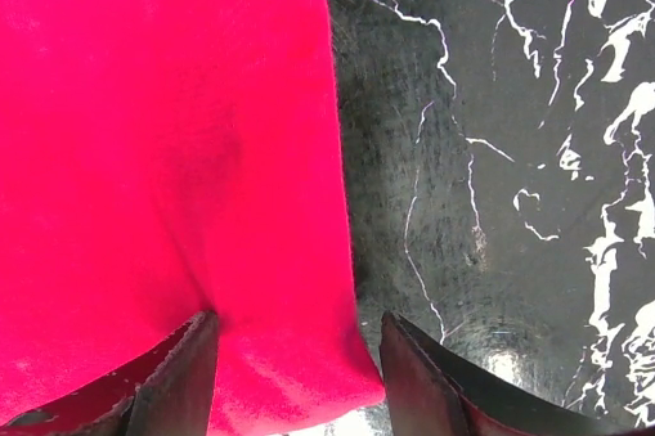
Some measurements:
Checking alignment with the red fabric at (112, 151): does the arm go left or right?
=> left
Find the distance between the red fabric at (112, 151) and the camera.
=> ~130 mm
